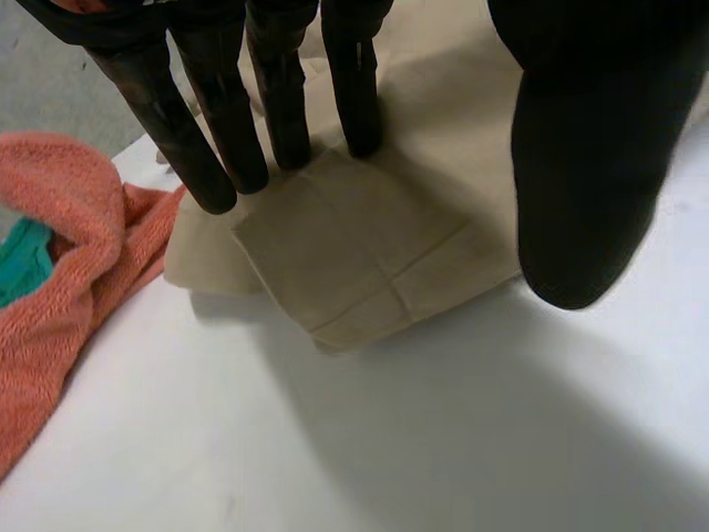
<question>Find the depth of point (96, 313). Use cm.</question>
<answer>About 25.9 cm</answer>
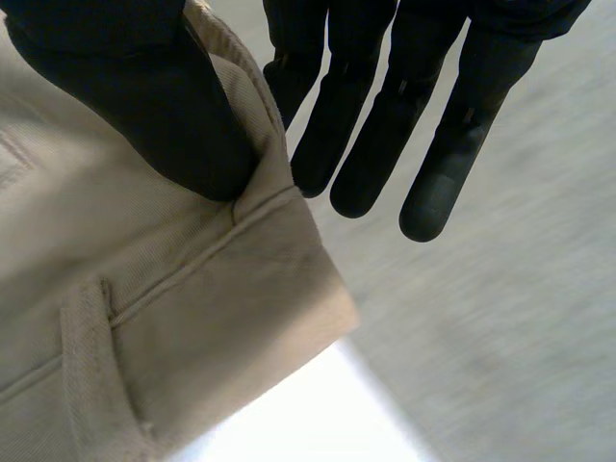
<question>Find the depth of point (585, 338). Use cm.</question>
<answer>About 49.8 cm</answer>
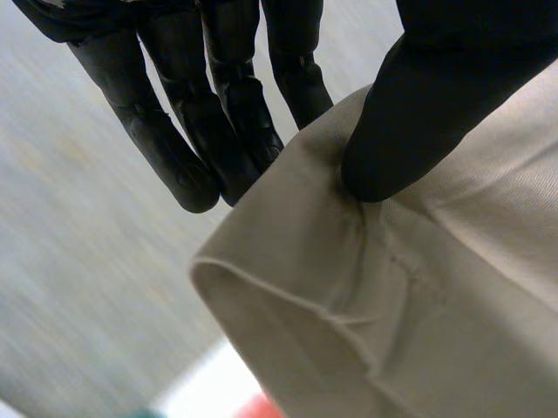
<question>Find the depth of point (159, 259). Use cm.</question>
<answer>About 57.6 cm</answer>
